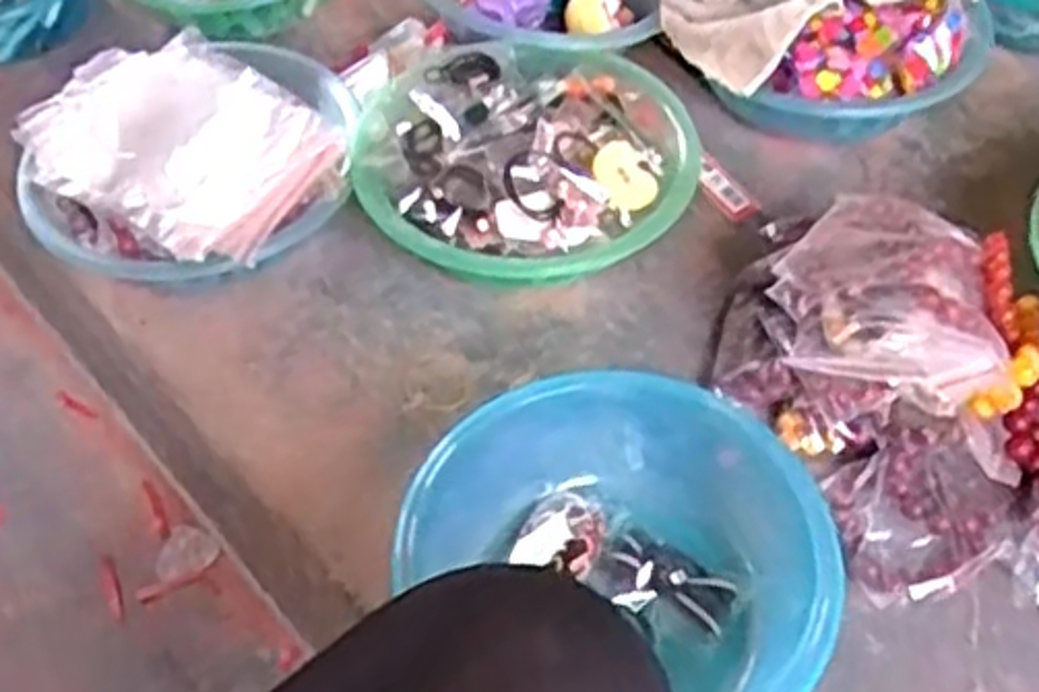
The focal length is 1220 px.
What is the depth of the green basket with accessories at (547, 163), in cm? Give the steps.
Edges: (348, 165), (701, 165)
Physical span: about 25.1 cm
Span in the image = 701 - 348 = 353 px
Depth = focal length * physical span / span in the image = 1220 * 25.1 / 353 = 86.7 cm
